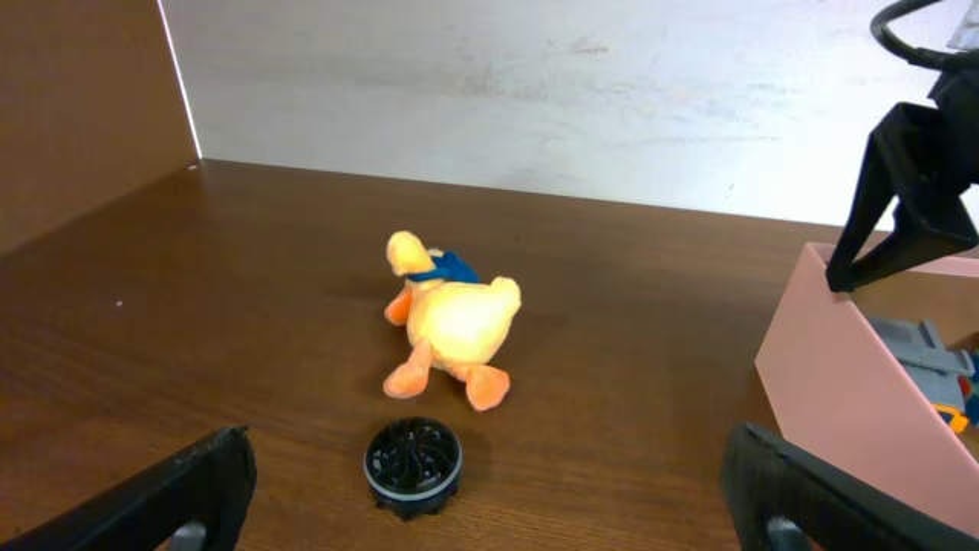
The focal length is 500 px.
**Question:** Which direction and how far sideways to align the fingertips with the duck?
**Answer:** 2.4 centimeters to the left

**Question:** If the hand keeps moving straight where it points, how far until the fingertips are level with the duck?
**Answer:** around 20.9 centimeters

